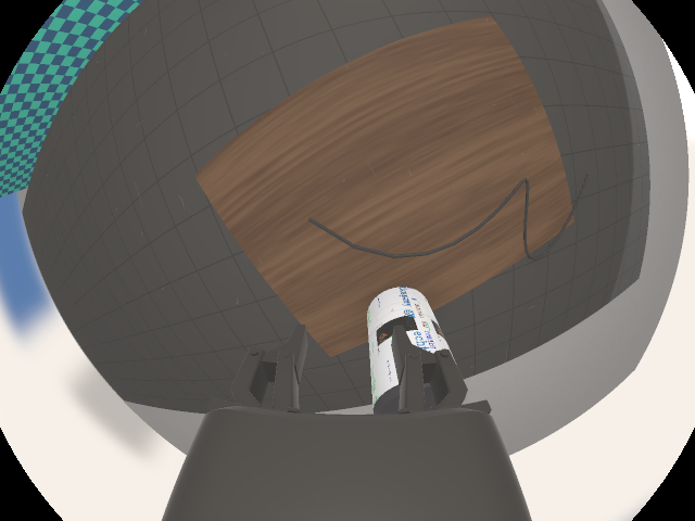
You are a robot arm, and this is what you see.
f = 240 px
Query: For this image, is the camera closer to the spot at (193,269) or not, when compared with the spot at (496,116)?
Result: no
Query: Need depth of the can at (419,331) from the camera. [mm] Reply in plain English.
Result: Close to 166 millimeters.
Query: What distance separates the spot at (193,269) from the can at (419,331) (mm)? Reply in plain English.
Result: The distance is about 243 millimeters.
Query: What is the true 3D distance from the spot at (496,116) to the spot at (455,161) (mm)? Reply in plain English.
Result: Just about 67 millimeters.
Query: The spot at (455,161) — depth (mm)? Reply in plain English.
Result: 186 millimeters, roughly.
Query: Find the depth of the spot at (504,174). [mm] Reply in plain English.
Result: That's 187 millimeters.
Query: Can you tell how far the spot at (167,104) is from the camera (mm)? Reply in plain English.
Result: I'd estimate 163 millimeters.
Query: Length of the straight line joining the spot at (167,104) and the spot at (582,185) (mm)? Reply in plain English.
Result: It comes to 478 millimeters.
